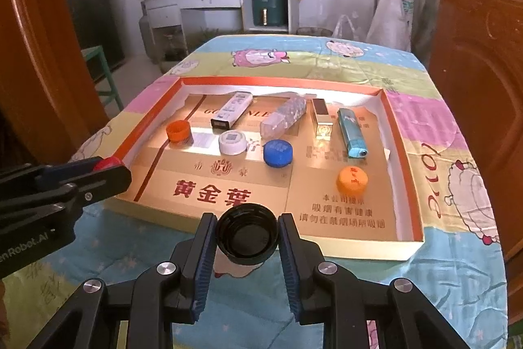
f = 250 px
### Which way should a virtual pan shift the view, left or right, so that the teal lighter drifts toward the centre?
Right

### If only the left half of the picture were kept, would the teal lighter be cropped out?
Yes

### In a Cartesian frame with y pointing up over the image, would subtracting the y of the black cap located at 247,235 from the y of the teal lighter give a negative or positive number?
Positive

